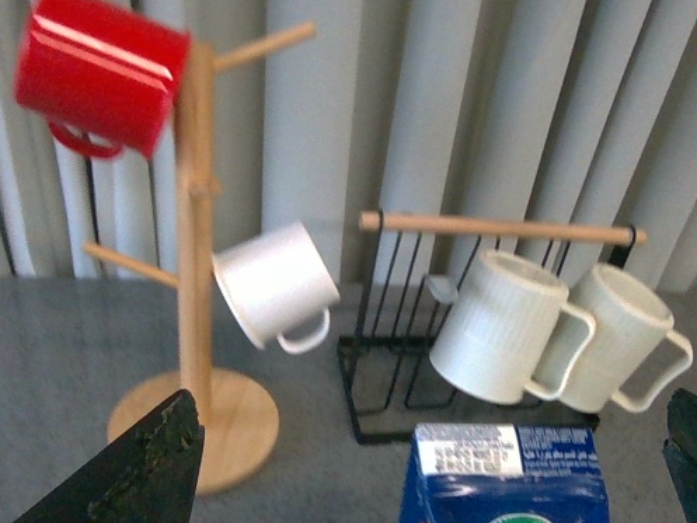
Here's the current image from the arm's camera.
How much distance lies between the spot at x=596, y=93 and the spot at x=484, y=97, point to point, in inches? 4.5 inches
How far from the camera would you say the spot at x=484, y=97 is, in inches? 23.5 inches
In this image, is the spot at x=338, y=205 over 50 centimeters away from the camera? yes
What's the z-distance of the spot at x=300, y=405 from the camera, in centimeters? 48.9 centimeters
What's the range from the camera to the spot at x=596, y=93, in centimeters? 57.2 centimeters
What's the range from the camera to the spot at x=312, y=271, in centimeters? 37.6 centimeters
